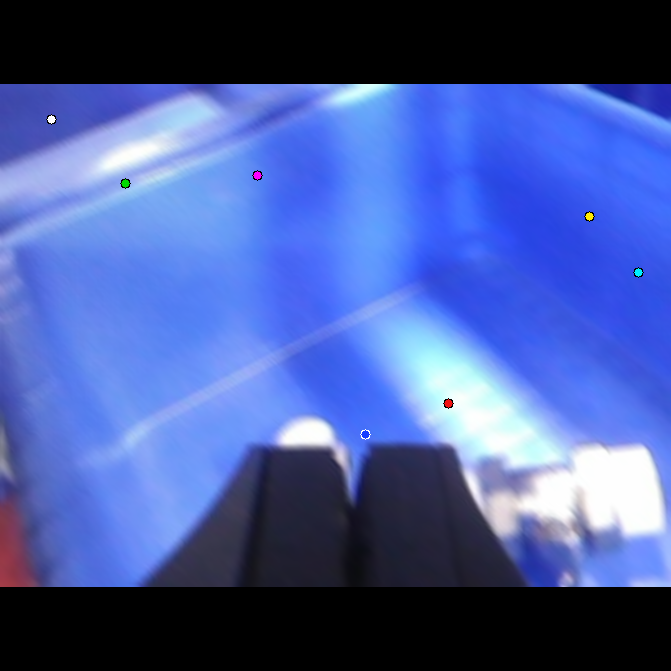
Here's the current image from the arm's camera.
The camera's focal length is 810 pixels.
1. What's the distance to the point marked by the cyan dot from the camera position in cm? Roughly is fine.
44
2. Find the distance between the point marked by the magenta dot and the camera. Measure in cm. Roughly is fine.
47
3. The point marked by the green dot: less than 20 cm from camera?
No
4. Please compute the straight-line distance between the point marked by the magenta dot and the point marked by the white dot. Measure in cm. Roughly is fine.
51
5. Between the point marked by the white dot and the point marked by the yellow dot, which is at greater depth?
point marked by the white dot
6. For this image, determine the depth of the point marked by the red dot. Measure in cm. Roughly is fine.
46
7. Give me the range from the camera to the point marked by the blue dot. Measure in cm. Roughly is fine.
45
